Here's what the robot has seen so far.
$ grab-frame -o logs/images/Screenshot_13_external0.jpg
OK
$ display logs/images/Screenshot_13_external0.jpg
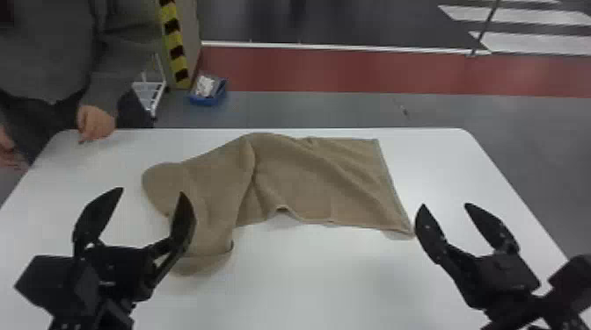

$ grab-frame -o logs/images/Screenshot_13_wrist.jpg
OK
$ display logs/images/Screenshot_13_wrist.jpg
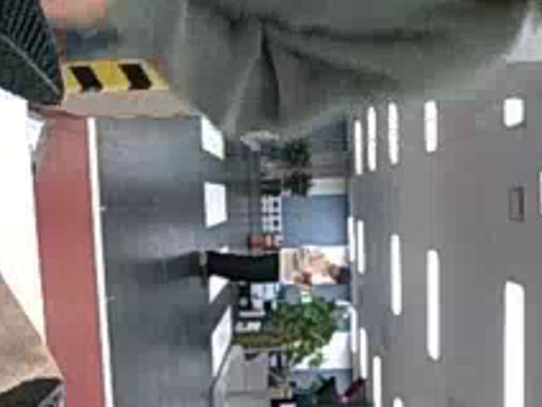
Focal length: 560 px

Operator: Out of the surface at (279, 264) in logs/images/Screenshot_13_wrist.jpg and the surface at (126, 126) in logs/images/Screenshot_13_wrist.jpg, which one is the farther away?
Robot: surface at (279, 264) in logs/images/Screenshot_13_wrist.jpg
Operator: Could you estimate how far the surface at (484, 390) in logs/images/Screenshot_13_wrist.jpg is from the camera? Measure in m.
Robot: 4.72
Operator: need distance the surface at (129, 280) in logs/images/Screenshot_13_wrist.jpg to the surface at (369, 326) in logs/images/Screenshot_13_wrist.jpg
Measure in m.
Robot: 5.48
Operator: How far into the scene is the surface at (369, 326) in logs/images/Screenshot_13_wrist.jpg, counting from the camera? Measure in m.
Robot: 8.40
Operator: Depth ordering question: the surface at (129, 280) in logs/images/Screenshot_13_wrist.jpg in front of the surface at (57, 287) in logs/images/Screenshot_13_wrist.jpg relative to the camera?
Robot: No.
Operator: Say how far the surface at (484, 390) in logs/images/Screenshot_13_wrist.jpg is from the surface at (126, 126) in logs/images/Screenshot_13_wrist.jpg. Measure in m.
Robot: 3.69
